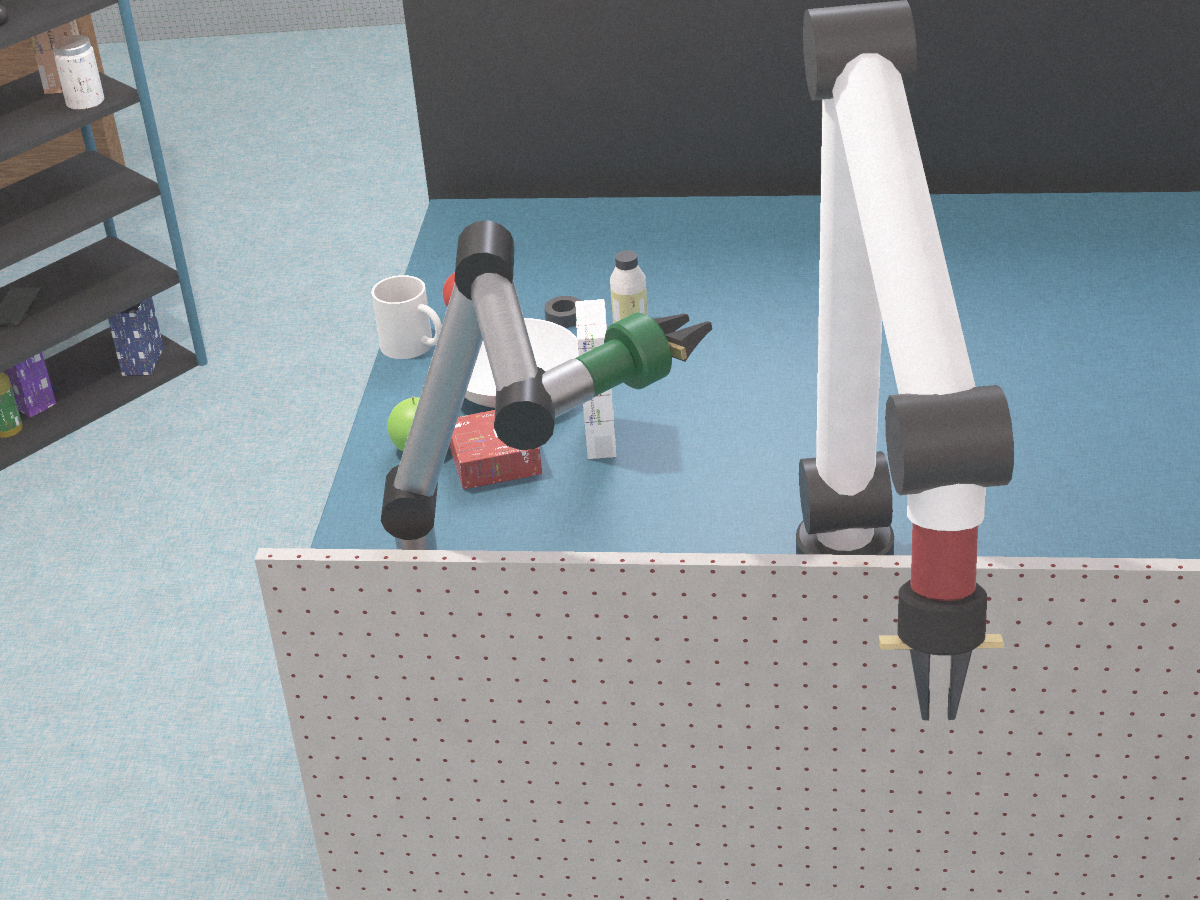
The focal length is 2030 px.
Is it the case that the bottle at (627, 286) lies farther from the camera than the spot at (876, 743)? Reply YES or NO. YES
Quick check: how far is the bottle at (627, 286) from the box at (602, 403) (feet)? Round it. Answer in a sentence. The bottle at (627, 286) and the box at (602, 403) are 1 ft apart.
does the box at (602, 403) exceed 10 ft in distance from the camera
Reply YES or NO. NO
